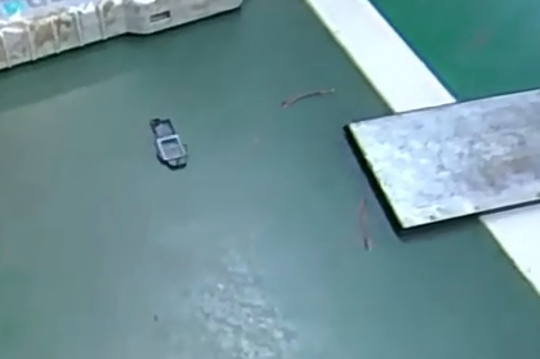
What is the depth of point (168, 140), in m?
0.445
